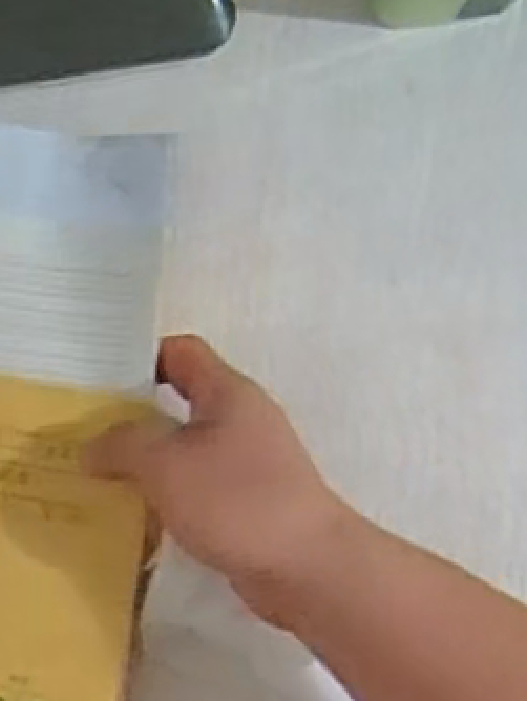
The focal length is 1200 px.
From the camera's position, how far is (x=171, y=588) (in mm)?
439

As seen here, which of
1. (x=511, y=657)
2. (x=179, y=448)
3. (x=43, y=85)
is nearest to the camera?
(x=511, y=657)

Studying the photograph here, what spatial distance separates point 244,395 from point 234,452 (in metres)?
0.02

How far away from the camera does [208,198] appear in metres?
0.50

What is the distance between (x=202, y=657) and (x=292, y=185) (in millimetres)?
202

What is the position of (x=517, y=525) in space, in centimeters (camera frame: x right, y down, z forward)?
(10.7, 7.4, 51.0)

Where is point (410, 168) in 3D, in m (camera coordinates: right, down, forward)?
(0.064, -0.079, 0.526)

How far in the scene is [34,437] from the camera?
1.522ft

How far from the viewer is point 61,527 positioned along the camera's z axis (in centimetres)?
46.1

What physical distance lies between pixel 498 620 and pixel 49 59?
0.29 metres

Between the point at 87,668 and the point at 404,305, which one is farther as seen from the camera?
the point at 404,305

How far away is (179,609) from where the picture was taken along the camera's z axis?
0.44 metres

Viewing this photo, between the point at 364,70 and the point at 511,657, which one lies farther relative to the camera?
the point at 364,70

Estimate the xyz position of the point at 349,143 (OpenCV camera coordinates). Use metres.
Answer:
(0.037, -0.090, 0.523)

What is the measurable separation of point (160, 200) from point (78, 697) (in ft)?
0.64

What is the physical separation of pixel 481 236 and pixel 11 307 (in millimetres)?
205

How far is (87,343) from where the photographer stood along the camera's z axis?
1.530ft

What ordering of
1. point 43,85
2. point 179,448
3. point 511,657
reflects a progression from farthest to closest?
point 43,85
point 179,448
point 511,657

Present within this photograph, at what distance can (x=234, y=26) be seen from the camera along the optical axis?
507 mm

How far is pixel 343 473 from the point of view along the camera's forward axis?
1.646 feet

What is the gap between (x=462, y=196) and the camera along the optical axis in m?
0.53

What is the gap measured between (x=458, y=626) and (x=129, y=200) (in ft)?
0.68

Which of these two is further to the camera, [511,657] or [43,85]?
[43,85]
